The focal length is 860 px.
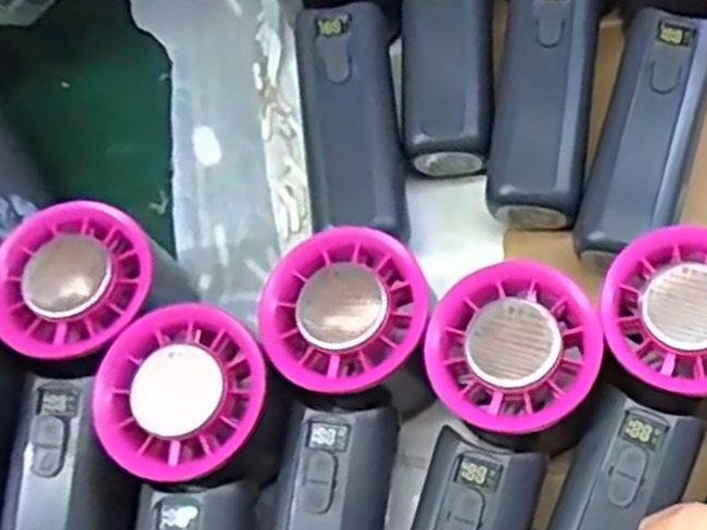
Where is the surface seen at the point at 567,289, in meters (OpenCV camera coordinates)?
(0.071, 0.008, 0.278)

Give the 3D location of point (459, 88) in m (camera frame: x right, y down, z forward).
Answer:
(0.044, -0.070, 0.346)

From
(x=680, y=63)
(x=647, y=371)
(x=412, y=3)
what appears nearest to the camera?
(x=647, y=371)

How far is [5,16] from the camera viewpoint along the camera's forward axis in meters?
0.409

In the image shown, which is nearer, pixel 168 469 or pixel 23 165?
pixel 168 469

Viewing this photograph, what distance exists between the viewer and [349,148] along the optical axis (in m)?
0.342

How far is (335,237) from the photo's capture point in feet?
0.995

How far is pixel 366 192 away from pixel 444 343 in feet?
0.256

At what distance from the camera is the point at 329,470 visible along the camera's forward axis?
284mm

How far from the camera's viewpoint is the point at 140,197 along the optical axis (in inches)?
15.48

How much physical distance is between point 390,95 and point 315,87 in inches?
1.16

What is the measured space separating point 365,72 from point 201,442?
0.158 m

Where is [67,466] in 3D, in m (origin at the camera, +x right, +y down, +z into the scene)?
(-0.092, 0.068, 0.307)

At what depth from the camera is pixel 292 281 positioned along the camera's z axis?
0.306m

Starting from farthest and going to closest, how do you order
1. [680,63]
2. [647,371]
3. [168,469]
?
1. [680,63]
2. [168,469]
3. [647,371]

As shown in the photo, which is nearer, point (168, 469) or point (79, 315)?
point (168, 469)

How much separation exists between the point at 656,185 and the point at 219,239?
7.01 inches

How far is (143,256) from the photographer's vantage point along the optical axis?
0.325 metres

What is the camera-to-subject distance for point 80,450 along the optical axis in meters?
0.305

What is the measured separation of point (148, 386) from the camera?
29.7cm

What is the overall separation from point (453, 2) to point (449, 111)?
4.8cm

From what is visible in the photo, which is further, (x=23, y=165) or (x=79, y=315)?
(x=23, y=165)

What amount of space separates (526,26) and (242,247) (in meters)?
0.145
